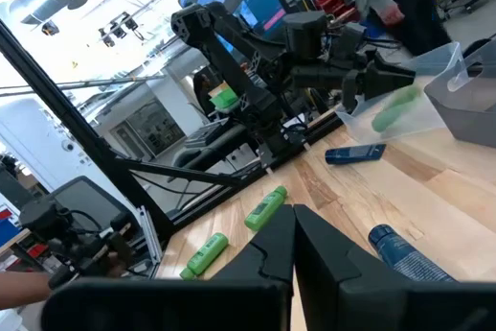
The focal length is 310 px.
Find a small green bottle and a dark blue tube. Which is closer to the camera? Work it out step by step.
Small green bottle: at (259, 216), depth ~ 55.7 cm
Dark blue tube: at (398, 253), depth ~ 29.4 cm
Compare the depths: 29.4 < 55.7
Closer to the camera: dark blue tube
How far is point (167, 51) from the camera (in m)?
4.16
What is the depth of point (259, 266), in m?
0.06
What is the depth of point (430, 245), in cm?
30.9
